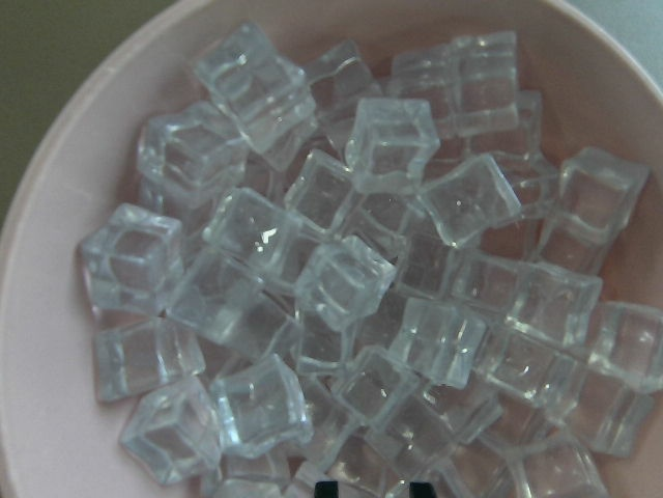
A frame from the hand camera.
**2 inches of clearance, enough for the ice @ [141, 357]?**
Yes

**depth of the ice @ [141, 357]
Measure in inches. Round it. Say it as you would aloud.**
Six inches

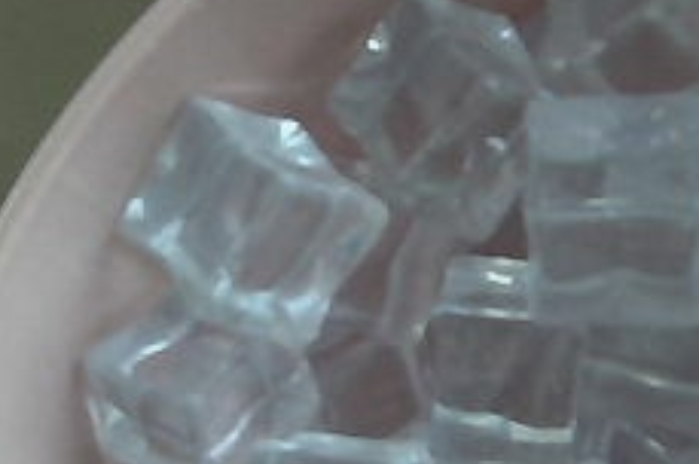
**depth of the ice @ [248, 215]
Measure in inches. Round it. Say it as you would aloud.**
Eight inches

